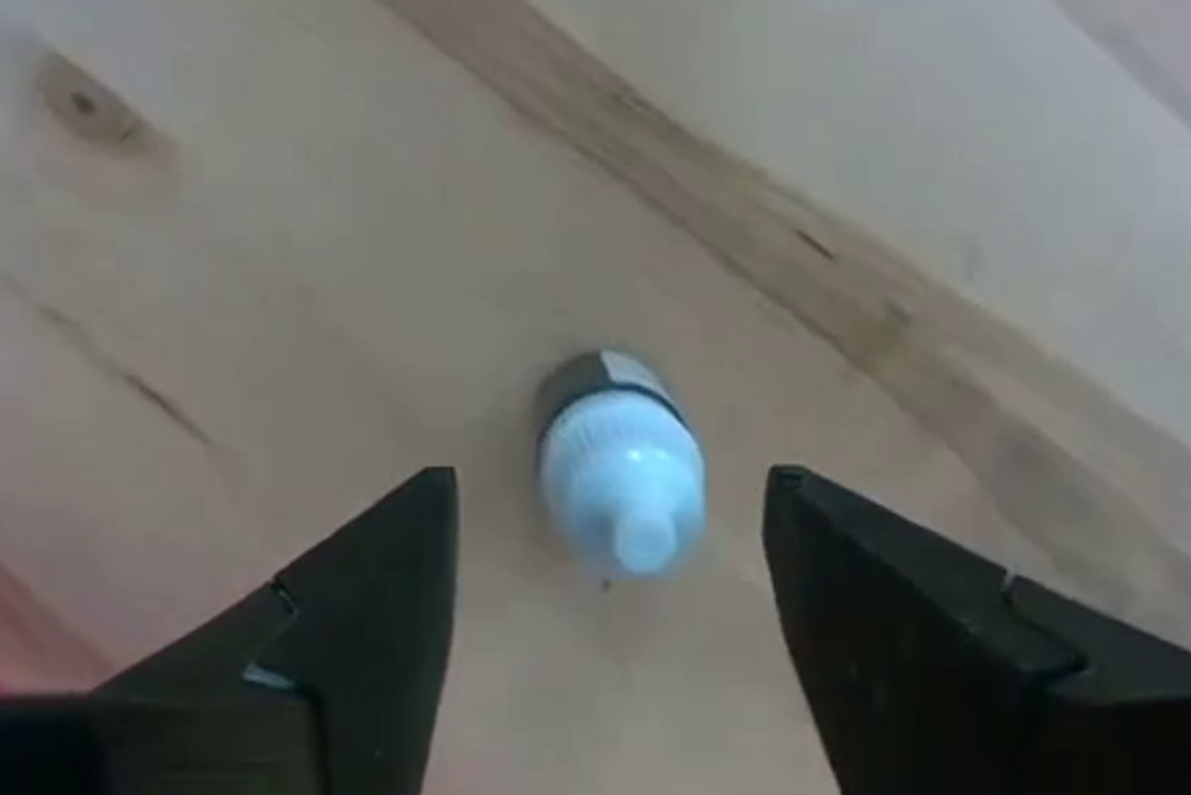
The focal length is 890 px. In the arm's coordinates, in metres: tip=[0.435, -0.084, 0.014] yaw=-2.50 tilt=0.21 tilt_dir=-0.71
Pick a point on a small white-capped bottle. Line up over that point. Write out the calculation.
Small white-capped bottle: pixel (619, 451)
Spot straight below the gripper: (634, 521)
Gap right in the picture: about -0.002 m
Gap up in the picture: about 0.014 m
Picture right, in the arm's axes = (cos(yaw), sin(yaw)) = (cos(-2.50), sin(-2.50)) = (-0.801, -0.598)
Picture up, in the arm's axes = (-sin(yaw), cos(yaw)) = (0.598, -0.801)
Move = gap right * picture right + gap up * picture up = -0.002 * (-0.801, -0.598) + 0.014 * (0.598, -0.801) = (0.010, -0.010) m
New position = tip + move = (0.435, -0.084) + (0.010, -0.010) = (0.445, -0.094) m
Length of the move = sqrt(0.010^2 + (-0.010)^2) = 0.014 m
Lined up to begin with (within 0.02 m)? 0.014 < 0.02, so yes
